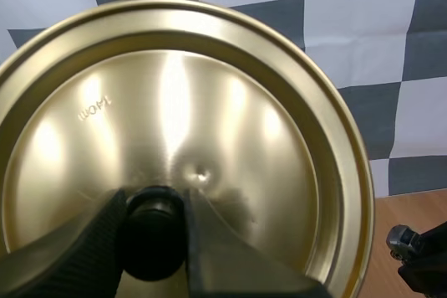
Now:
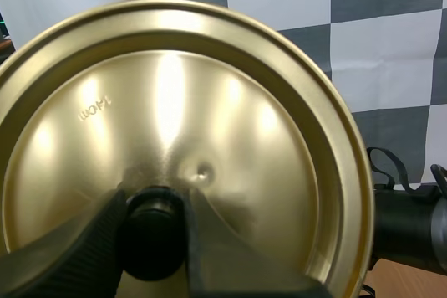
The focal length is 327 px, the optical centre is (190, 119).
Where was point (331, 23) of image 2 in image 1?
out of view
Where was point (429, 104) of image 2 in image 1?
[400, 80]
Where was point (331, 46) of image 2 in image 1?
[304, 21]
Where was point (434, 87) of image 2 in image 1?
[406, 63]
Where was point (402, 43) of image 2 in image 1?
[376, 18]
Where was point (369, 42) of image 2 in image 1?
[344, 16]
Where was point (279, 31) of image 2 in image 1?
[250, 5]
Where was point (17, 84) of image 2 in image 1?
moved
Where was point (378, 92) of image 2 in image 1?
[352, 69]
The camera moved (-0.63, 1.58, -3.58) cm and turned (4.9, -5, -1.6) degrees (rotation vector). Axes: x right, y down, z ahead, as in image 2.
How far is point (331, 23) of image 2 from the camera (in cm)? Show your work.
Same point in image 1: out of view, so can't triangulate
Depth by eye ≈ 51.2 cm
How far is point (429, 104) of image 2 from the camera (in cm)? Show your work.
Same point in image 1: (400, 80)
Lens distortion: small
Without the rotation = (400, 80) rotated by (-4.9, 5, 1.6) degrees = (442, 113)
Parallax in x = 442 − 429 = 13 px
Pixels from centre = 442 − 190 = 252 px
Depth = (focal length × move right − pixels from centre × move ahead) ÷ parallax = (327 × (-0.63) − 252 × (-3.58)) ÷ 13 = (-206.01 − (-902.16)) ÷ 13 = 696.15 ÷ 13 = 53.5 cm
